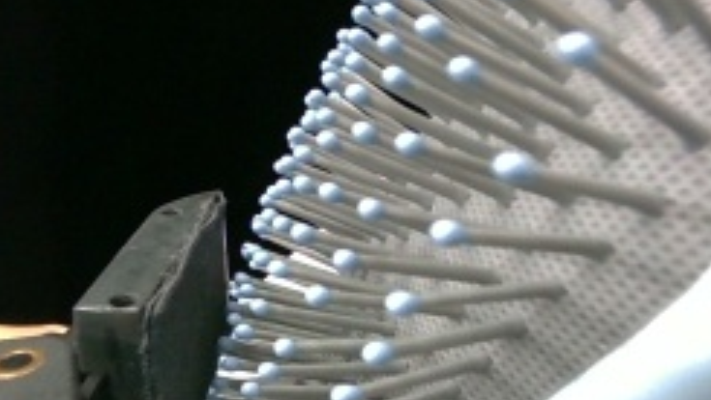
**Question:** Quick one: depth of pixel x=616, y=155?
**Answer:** 2.7in

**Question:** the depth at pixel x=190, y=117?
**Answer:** 49.0in

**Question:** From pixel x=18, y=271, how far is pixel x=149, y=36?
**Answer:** 19.5in

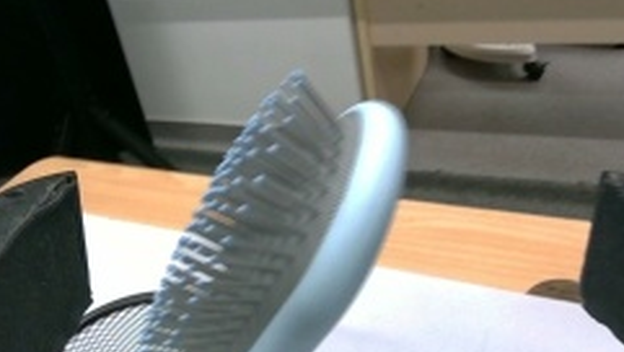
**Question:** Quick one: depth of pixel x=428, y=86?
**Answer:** 72.9in

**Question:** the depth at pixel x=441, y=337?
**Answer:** 12.6in

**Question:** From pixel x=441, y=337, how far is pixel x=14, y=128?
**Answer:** 56.1in

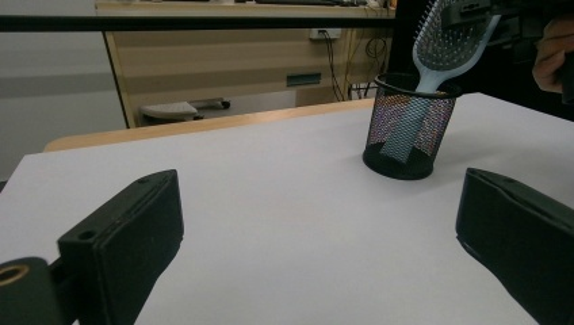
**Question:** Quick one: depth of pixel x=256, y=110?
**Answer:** 85.4in

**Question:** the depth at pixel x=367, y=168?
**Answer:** 13.6in

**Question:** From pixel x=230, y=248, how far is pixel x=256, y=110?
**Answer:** 78.7in

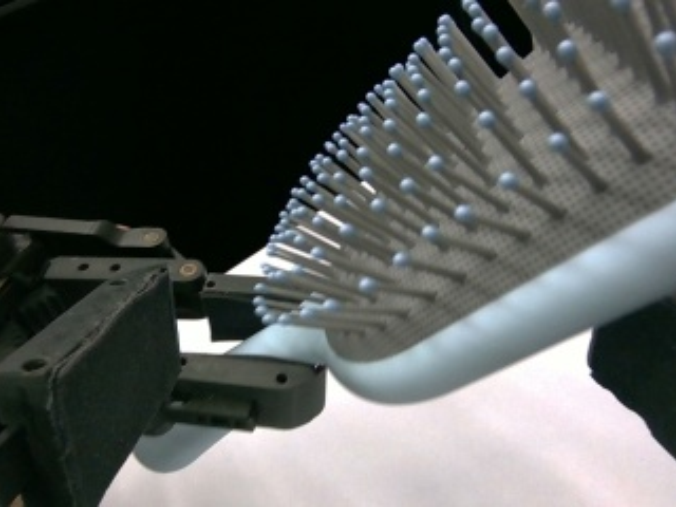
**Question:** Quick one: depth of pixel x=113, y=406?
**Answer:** 2.8in

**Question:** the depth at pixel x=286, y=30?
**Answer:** 47.9in

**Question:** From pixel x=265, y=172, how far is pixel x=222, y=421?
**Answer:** 49.3in

